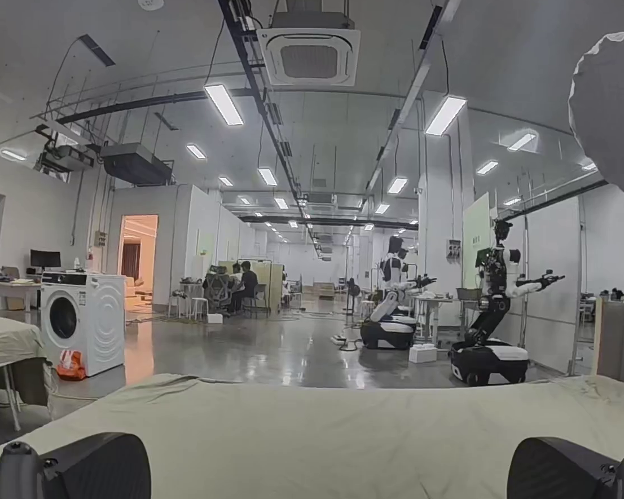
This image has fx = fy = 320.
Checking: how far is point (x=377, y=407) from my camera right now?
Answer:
That's 903 mm.
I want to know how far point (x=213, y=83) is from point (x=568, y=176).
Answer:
9846 mm or so.
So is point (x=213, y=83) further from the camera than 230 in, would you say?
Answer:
no
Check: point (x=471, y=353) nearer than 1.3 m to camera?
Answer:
no
